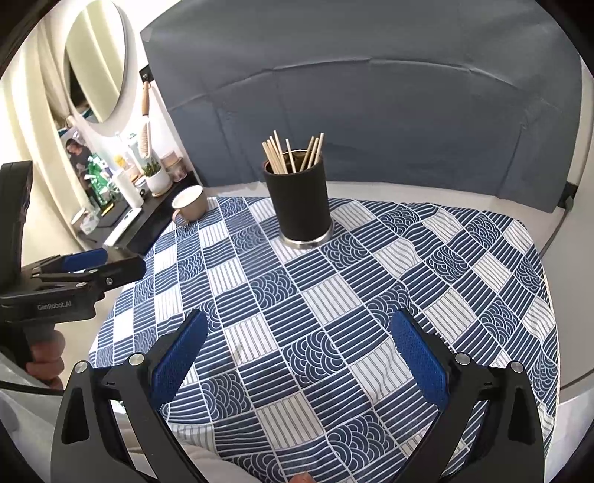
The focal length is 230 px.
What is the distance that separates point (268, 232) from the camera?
19.90 inches

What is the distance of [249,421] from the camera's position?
0.247 meters

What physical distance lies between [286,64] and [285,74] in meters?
0.026

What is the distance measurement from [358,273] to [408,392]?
0.218m

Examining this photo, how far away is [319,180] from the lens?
37.0cm

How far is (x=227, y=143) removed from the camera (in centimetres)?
57.8

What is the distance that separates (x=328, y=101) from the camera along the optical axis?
0.415 m

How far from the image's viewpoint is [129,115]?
1.800 feet

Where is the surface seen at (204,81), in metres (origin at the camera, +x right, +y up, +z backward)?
(-0.235, 0.423, -0.438)

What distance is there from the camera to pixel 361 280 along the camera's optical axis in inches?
14.77

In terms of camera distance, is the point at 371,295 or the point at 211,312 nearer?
the point at 371,295

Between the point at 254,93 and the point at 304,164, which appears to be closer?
the point at 304,164

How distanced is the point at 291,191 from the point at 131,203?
59.7cm

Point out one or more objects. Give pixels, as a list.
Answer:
- round mirror [97, 55]

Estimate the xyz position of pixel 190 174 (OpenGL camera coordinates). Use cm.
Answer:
(-36.0, 24.6, -69.3)

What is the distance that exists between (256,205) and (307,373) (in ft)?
1.403

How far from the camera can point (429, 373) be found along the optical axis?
68 millimetres

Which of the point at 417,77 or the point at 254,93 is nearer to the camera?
the point at 417,77
